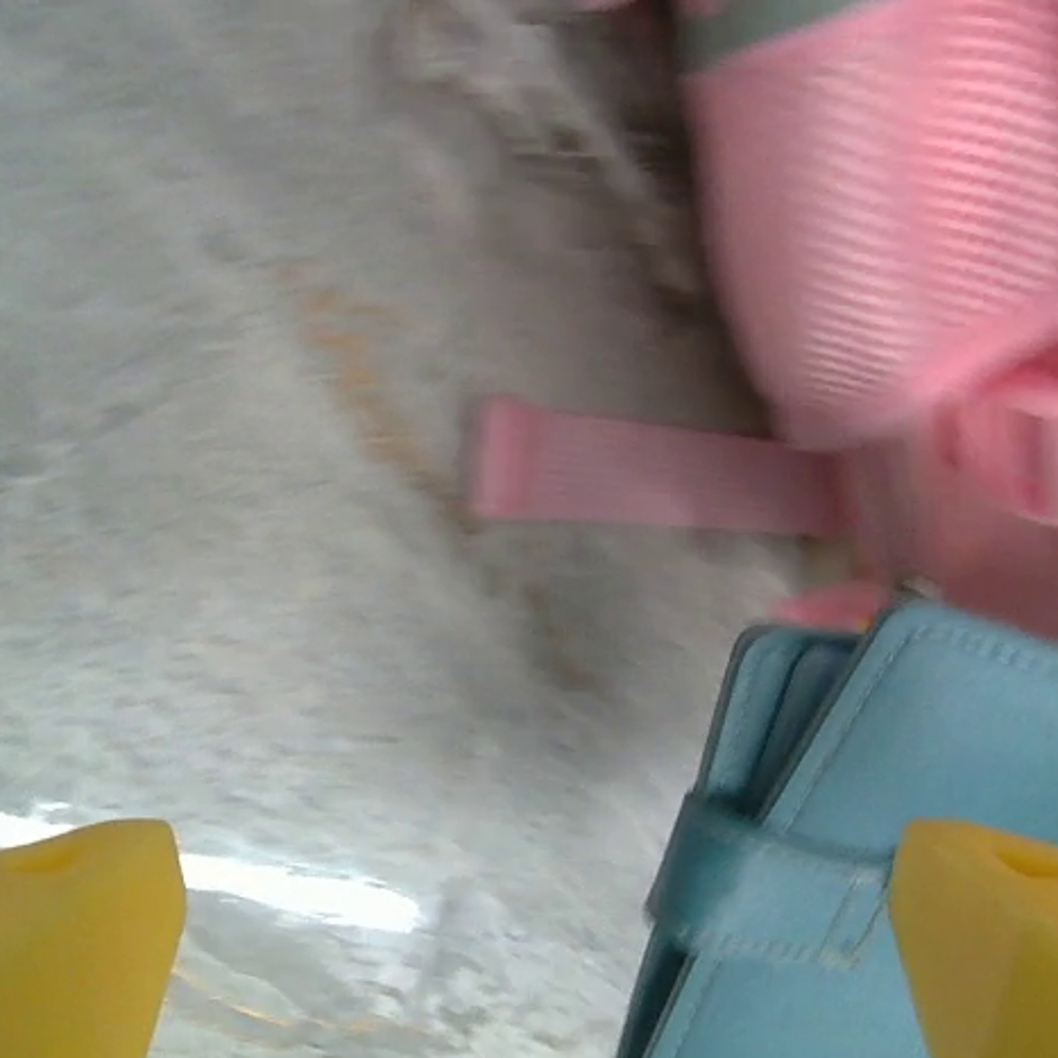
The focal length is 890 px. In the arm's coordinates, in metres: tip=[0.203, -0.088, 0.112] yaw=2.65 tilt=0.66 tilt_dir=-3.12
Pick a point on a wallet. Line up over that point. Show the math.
Wallet: pixel (920, 785)
Going straight down, the gripper lands at: (247, 651)
Gap right in the picture ≈ 0.068 m
Gap up in the picture ≈ -0.008 m
Picture right, in the arm's axes = (cos(yaw), sin(yaw)) = (cos(2.65), sin(2.65)) = (-0.882, 0.472)
Picture up, in the arm's axes = (-sin(yaw), cos(yaw)) = (-0.472, -0.882)
Move = gap right × picture right + gap up × picture up = 0.068 × (-0.882, 0.472) + (-0.008) × (-0.472, -0.882) = (-0.056, 0.039) m
Target = tip + move = (0.203, -0.088) + (-0.056, 0.039) = (0.147, -0.049) m
Length of the move = √((-0.056)² + 0.039²) = 0.068 m
Already lined up (within 0.02 m)? 0.068 ≥ 0.02, so no
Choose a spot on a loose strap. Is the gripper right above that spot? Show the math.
Loose strap: pixel (649, 472)
Going straight down, the gripper lands at: (247, 651)
Gap right in the picture ≈ 0.103 m
Gap up in the picture ≈ 0.032 m
Picture right, in the arm's axes = (cos(yaw), sin(yaw)) = (cos(2.65), sin(2.65)) = (-0.882, 0.472)
Picture up, in the arm's axes = (-sin(yaw), cos(yaw)) = (-0.472, -0.882)
Move = gap right × picture right + gap up × picture up = 0.103 × (-0.882, 0.472) + 0.032 × (-0.472, -0.882) = (-0.106, 0.020) m
Target = tip + move = (0.203, -0.088) + (-0.106, 0.020) = (0.097, -0.068) m
Length of the move = √((-0.106)² + 0.020²) = 0.108 m
Lined up (within 0.02 m)? 0.108 ≥ 0.02, so no
